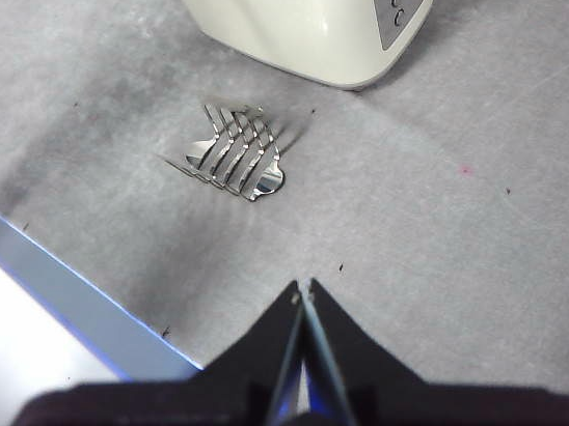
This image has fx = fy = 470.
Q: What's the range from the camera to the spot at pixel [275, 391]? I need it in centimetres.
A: About 7.9 cm
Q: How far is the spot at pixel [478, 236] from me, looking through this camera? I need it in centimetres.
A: About 36.0 cm
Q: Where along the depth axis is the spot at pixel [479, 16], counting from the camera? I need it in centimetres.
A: About 43.9 cm
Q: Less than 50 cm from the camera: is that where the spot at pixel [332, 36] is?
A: Yep
